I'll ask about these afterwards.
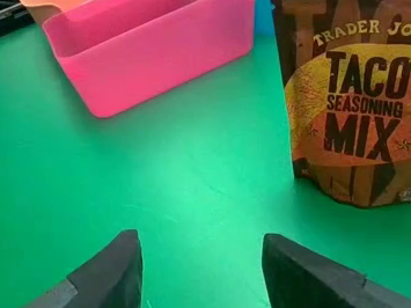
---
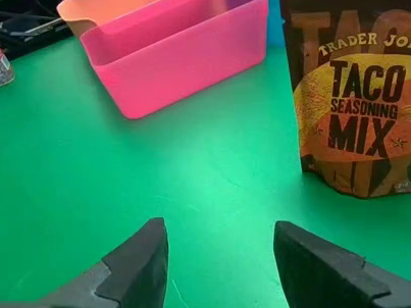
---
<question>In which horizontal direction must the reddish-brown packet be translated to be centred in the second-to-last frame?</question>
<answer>left</answer>
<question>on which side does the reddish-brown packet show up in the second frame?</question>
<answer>right</answer>
